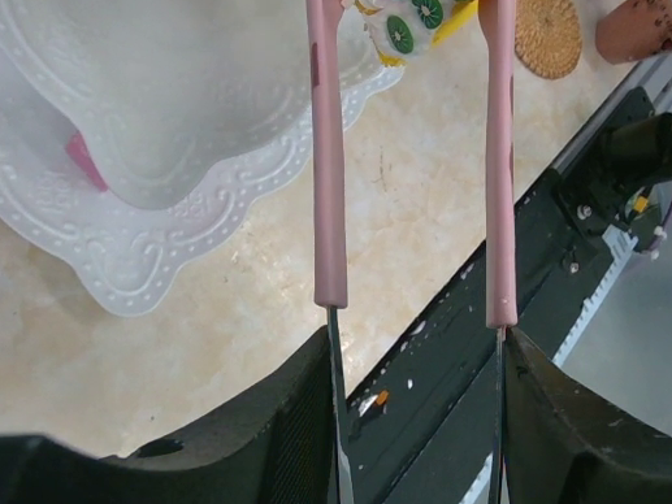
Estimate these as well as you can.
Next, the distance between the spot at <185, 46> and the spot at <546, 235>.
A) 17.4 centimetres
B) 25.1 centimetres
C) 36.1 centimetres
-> C
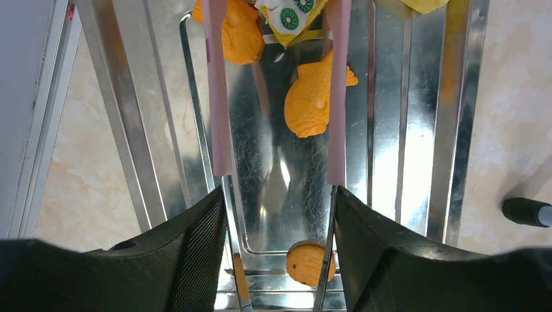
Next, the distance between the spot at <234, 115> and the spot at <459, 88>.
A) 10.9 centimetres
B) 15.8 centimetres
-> B
